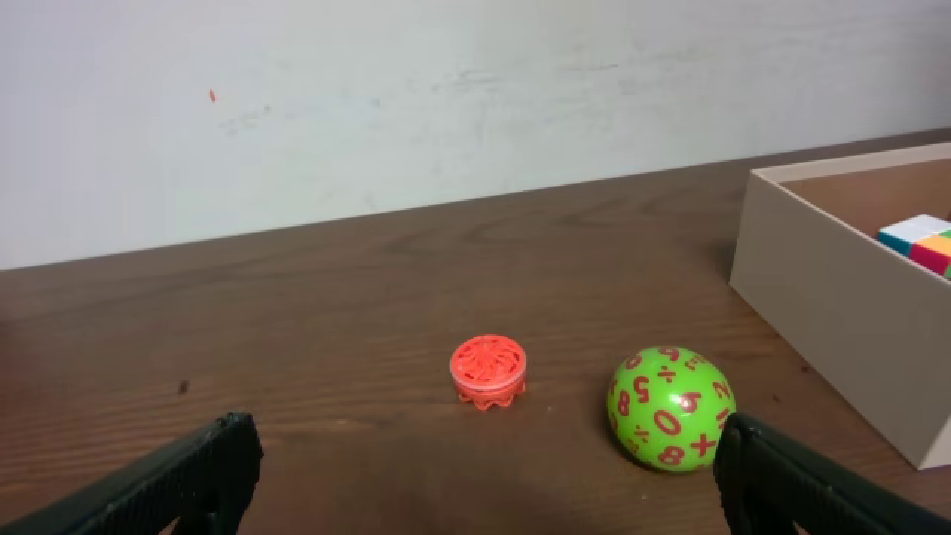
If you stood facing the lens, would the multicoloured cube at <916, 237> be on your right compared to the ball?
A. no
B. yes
A. no
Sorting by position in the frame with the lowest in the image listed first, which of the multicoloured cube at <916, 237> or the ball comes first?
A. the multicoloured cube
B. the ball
B. the ball
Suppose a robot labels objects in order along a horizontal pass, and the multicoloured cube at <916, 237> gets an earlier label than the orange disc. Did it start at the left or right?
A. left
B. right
B. right
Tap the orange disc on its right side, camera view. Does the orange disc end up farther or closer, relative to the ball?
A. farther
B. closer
A. farther
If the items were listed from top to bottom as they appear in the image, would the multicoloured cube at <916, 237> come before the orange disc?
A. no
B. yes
B. yes
